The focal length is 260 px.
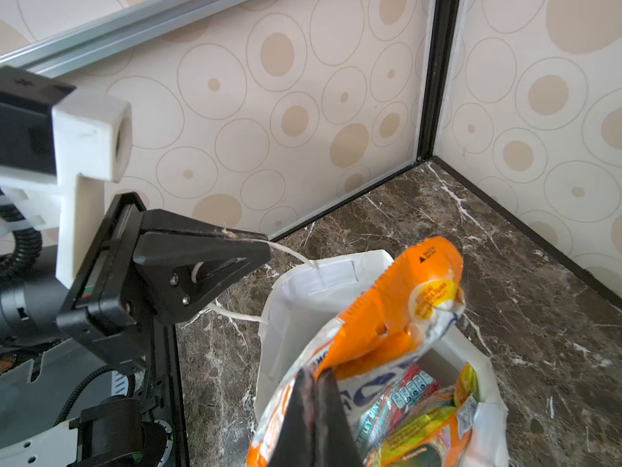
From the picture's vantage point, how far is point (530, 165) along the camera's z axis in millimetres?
479

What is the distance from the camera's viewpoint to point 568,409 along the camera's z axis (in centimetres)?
35.4

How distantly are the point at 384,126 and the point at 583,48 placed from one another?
33.5cm

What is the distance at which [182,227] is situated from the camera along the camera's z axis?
0.173 m

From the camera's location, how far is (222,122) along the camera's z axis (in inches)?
18.01

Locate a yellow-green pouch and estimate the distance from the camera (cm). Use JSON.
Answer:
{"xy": [423, 432], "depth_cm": 17.0}

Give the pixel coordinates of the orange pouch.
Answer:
[398,299]

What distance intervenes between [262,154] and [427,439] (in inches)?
19.15

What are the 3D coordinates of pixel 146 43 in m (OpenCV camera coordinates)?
(-0.219, -0.237, 0.349)

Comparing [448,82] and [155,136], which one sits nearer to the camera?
[155,136]

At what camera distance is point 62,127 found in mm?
106

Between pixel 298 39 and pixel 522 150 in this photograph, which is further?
pixel 522 150

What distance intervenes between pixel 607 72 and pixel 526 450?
0.478m

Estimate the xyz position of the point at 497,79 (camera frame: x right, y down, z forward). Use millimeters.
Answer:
(340, -262, 466)

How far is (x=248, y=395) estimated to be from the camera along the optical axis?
0.451 m

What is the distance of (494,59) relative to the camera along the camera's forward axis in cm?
45.3

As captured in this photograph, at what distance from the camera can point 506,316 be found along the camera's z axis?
43.2cm

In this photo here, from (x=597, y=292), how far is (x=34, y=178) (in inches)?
27.20

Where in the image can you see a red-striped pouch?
[398,392]
